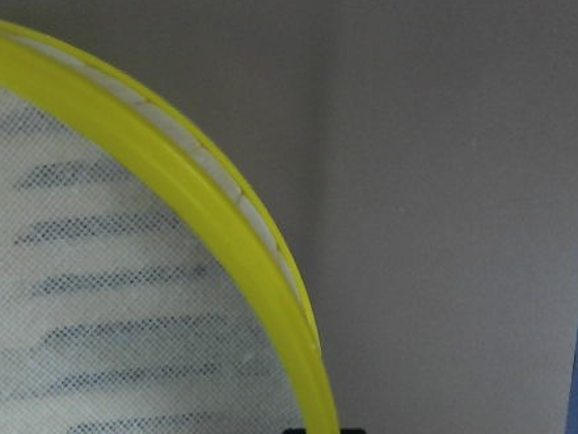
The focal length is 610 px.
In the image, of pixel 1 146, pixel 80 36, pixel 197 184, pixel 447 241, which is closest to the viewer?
pixel 197 184

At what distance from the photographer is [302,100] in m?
0.215

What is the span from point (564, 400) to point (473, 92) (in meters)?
0.128

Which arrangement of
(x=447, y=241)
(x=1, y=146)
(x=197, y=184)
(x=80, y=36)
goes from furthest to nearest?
(x=447, y=241) → (x=80, y=36) → (x=1, y=146) → (x=197, y=184)

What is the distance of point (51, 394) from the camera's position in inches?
6.37

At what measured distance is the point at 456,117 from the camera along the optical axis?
0.725ft

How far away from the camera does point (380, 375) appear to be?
0.762ft

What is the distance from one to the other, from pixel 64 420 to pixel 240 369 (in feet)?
0.170

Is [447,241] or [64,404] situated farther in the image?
[447,241]

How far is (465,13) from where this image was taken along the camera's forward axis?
216 millimetres

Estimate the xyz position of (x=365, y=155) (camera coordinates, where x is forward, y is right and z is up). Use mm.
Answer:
(220, 27, 22)

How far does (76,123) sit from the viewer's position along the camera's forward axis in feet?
0.366

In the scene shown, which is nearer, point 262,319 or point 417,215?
point 262,319

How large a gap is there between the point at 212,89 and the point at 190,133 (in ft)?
0.249

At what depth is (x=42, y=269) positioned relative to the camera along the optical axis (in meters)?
0.155

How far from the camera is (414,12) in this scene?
0.215 meters

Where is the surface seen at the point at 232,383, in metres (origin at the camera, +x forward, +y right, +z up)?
(0.156, -0.015, -0.044)

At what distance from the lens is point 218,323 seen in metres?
0.154

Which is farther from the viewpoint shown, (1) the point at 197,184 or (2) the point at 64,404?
(2) the point at 64,404

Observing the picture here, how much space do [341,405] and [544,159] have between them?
0.395ft

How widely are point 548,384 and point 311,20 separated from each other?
167 mm

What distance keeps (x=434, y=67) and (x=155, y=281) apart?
12.7cm

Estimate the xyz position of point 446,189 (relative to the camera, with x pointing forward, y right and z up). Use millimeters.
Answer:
(224, 58, 10)
